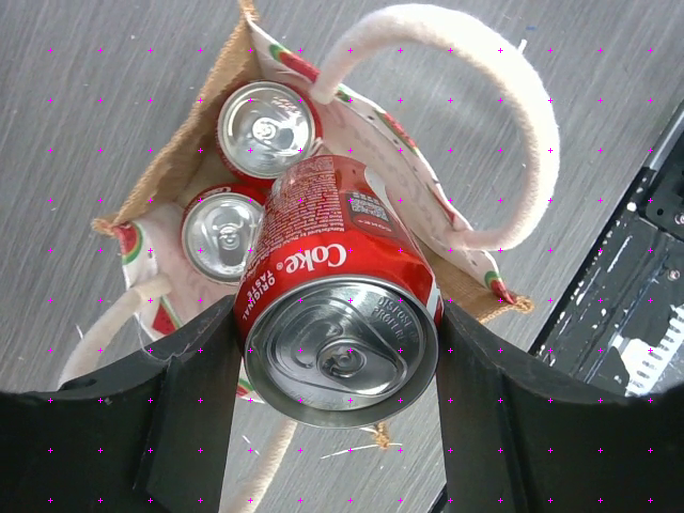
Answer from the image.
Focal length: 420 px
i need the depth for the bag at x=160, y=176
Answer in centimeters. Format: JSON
{"result_cm": 22.7}

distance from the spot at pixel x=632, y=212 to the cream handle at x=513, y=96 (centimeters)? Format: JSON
{"result_cm": 35.5}

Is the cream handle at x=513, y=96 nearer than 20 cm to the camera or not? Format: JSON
{"result": true}

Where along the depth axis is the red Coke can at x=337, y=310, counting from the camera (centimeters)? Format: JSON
{"result_cm": 11.3}

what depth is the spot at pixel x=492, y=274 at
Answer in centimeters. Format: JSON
{"result_cm": 22.8}

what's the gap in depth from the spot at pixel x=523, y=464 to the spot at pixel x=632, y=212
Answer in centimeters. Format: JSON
{"result_cm": 31.5}

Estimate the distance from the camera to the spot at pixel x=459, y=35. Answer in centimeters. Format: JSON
{"result_cm": 10.4}

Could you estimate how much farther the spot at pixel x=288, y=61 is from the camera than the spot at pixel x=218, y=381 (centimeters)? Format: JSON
{"result_cm": 9.5}

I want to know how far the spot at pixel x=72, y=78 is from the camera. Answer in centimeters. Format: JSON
{"result_cm": 32.9}

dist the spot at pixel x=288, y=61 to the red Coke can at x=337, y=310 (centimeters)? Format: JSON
{"result_cm": 14.7}

